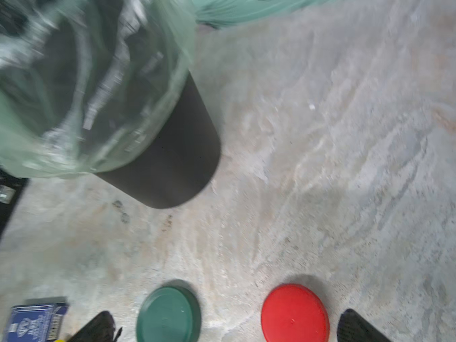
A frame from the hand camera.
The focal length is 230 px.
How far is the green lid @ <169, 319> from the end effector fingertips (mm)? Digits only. 216
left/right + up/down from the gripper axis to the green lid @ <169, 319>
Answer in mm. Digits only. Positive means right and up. [-65, -166]
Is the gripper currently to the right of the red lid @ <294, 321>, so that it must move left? Nope
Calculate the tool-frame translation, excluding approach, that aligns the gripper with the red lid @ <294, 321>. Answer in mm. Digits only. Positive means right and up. [73, -123]
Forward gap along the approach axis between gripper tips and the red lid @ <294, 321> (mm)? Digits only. 90
